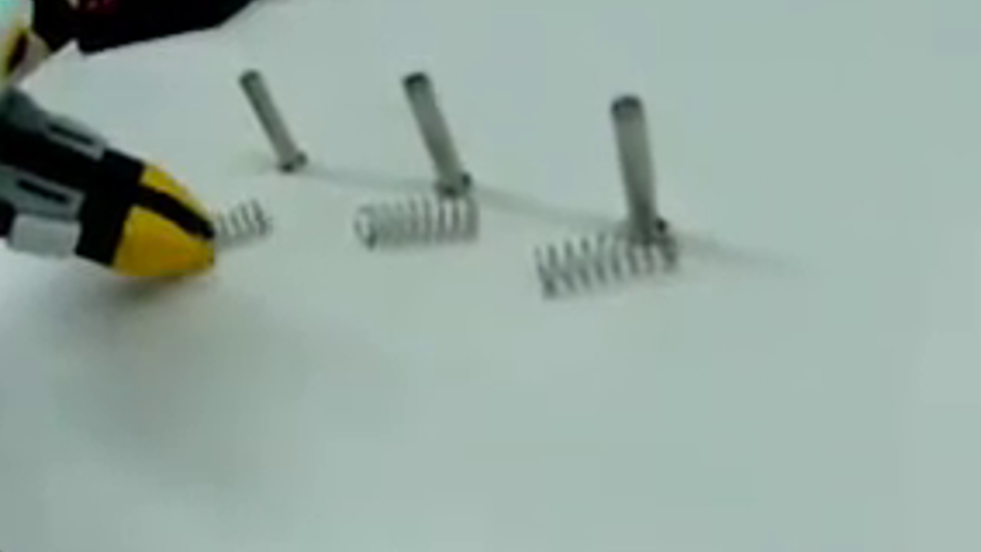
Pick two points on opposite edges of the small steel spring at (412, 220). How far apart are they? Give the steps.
Real span ≈ 5.4 cm
Endpoints: (353, 225), (477, 215)
Span in the image = √((477 - 353)² + (225 - 215)²) = 124 px
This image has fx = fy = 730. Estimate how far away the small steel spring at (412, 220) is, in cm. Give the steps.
Depth = focal length · real span / span in the image = 730 · 5.4 / 124 = 31.8 cm
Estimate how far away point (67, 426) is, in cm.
29.1
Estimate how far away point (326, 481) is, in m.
0.230
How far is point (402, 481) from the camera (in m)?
0.221
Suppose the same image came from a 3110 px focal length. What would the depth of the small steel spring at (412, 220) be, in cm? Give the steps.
Depth = focal length · real span / span in the image = 3110 · 5.4 / 124 = 135.4 cm
